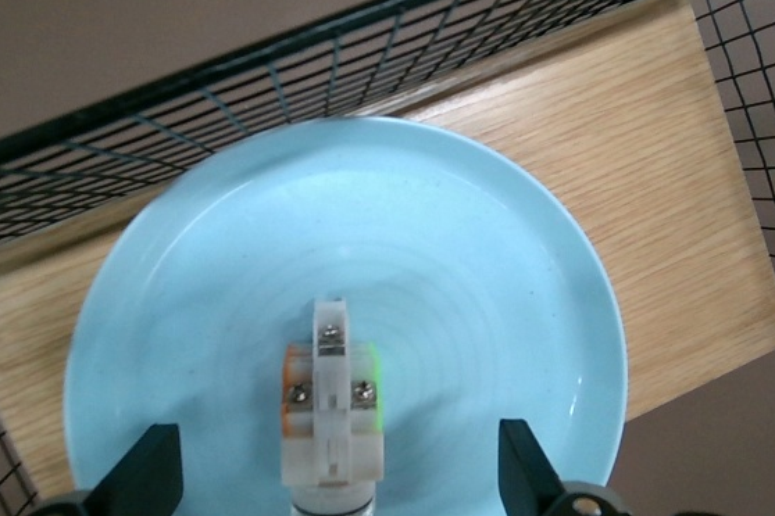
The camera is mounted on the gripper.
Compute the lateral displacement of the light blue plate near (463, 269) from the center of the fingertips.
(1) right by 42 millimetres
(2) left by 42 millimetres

1

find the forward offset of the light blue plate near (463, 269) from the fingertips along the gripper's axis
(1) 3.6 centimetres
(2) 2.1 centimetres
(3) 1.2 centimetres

1

